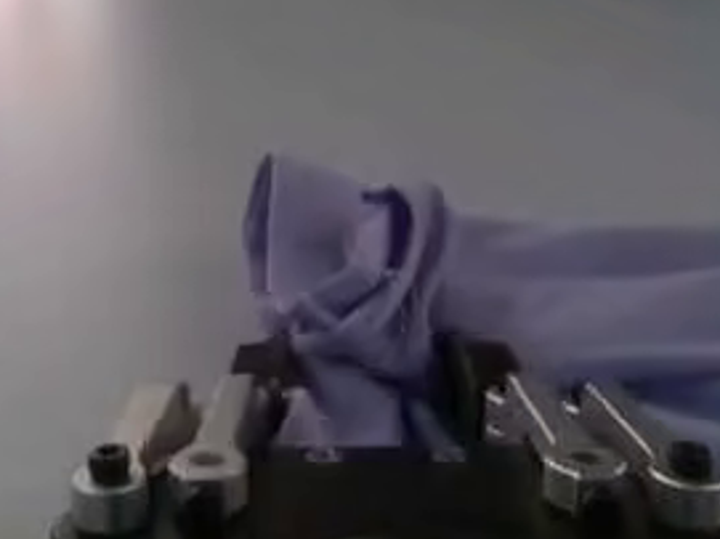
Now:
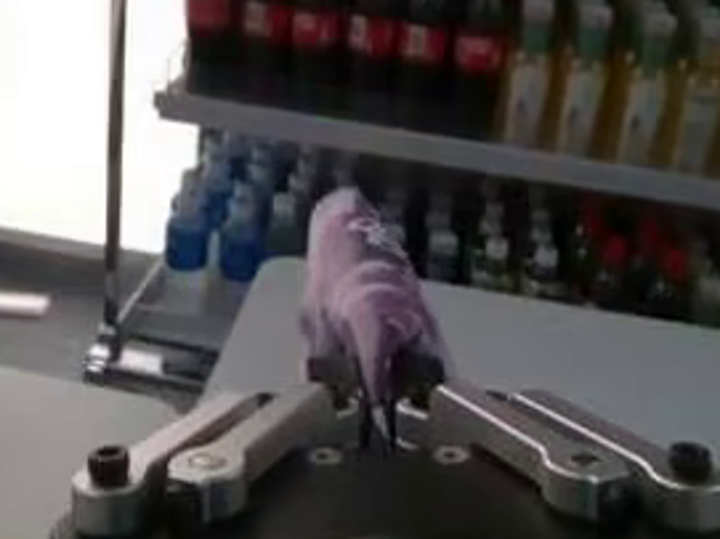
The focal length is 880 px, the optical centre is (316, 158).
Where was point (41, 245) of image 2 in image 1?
hidden
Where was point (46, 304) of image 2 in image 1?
hidden
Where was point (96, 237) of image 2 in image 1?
hidden
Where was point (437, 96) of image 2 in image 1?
out of view
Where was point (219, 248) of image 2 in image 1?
hidden
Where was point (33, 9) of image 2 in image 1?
out of view
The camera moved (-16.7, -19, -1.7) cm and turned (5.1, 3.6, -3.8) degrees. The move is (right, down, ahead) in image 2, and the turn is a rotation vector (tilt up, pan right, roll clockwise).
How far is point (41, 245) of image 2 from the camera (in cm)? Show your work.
In image 1: hidden, so can't triangulate
Depth by eye ≈ 208.7 cm
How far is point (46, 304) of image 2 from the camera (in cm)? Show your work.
In image 1: hidden, so can't triangulate
Depth by eye ≈ 195.5 cm
